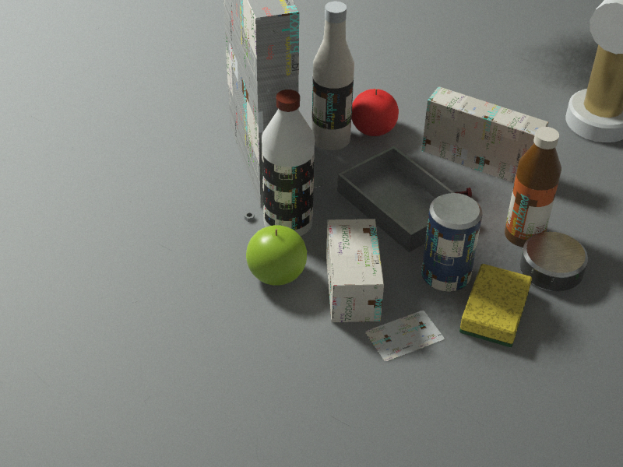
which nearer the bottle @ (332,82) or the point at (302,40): The bottle @ (332,82)
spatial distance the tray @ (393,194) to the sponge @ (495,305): 0.26 meters
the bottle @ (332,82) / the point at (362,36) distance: 0.35 meters
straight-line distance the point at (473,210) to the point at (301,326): 0.26 meters
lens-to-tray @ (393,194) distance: 1.44 meters
